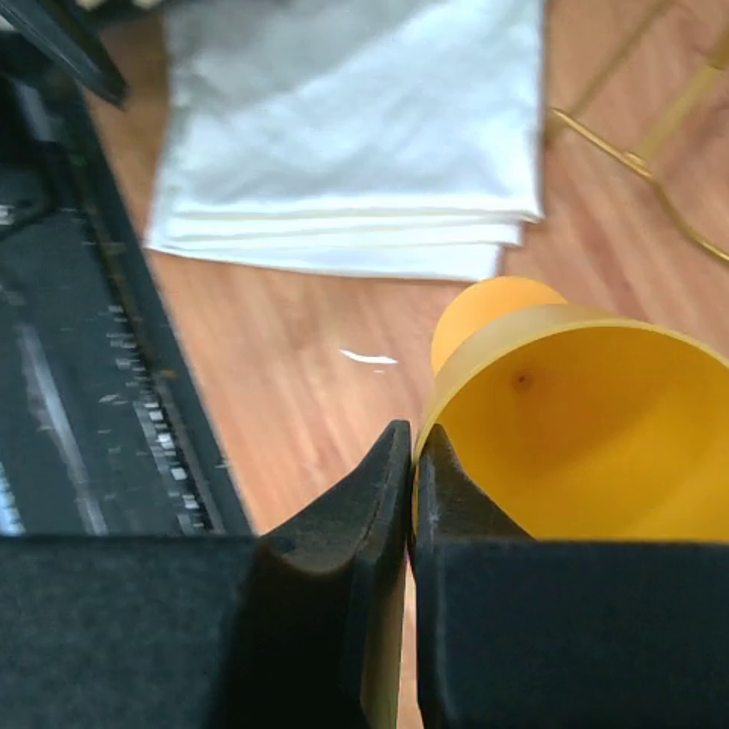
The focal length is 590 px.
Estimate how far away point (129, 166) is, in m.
0.405
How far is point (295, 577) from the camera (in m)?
0.041
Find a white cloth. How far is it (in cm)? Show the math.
Pixel: (353, 137)
Opposite edges: (169, 134), (538, 141)
Apparent size = √((538 − 169)² + (141 − 134)²) = 369 px
Actual size ≈ 23.4 cm
Depth = focal length × actual size / apparent size = 590 × 23.4 / 369 = 37.4 cm
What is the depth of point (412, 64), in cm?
37.2
